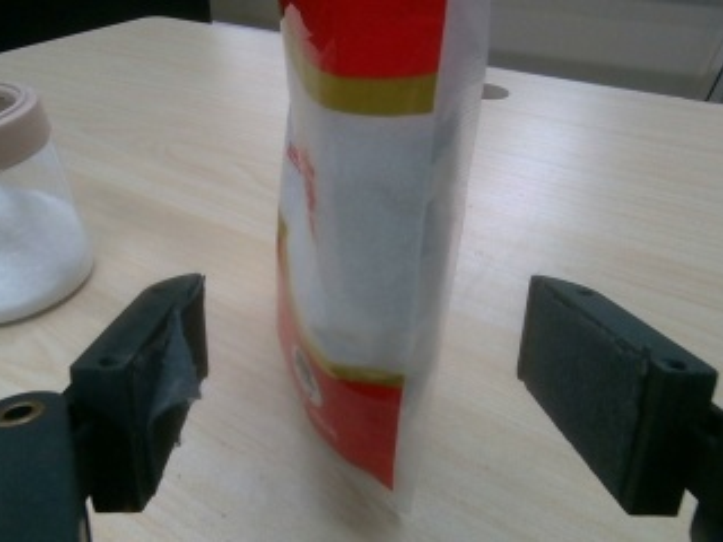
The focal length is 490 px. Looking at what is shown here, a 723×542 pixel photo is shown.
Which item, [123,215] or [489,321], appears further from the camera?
[123,215]

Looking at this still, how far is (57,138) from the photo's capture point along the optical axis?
15.08 inches

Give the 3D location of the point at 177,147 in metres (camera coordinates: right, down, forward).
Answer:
(-0.144, -0.096, 0.372)

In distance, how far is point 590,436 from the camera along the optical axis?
0.270 feet

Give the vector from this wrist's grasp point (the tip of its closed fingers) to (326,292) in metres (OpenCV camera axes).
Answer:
(-0.008, -0.001, 0.010)

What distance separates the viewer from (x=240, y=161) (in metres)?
0.36

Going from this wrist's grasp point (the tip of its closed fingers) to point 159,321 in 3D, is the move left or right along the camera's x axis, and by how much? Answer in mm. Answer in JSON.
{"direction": "left", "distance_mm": 31}

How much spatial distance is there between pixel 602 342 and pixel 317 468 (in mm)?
122

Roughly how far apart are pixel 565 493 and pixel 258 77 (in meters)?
0.46

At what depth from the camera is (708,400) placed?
7.0 centimetres

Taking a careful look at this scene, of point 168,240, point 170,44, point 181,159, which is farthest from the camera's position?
point 170,44

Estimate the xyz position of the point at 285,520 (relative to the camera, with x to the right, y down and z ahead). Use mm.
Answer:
(-25, 81, 157)

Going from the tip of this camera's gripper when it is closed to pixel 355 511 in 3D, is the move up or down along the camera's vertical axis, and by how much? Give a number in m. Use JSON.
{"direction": "down", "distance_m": 0.072}

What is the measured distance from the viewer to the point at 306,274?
13.2cm

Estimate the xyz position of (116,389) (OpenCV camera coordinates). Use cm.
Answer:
(-3.3, 1.6, 6.3)

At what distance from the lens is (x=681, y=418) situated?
0.07 m

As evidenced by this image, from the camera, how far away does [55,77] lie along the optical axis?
494 millimetres

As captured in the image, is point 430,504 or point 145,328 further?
point 430,504

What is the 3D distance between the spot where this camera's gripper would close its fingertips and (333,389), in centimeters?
4.3

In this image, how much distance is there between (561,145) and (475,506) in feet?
0.98

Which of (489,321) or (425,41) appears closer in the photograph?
(425,41)

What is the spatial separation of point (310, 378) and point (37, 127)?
156 millimetres

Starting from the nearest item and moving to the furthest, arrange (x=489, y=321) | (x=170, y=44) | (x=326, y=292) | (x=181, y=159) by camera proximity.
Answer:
(x=326, y=292) < (x=489, y=321) < (x=181, y=159) < (x=170, y=44)

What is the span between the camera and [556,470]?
7.01 inches

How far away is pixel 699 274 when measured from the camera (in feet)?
0.88

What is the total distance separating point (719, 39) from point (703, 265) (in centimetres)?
124.3

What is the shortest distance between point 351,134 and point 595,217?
0.840 ft
